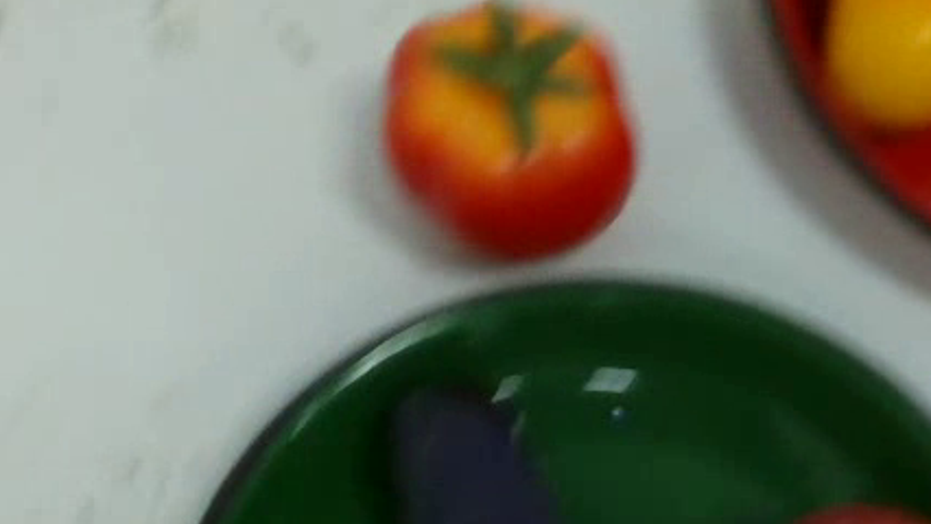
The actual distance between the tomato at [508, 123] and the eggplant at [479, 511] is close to 0.108 m.
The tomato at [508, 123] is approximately 0.065 m in width.
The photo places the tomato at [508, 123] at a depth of 0.356 m.
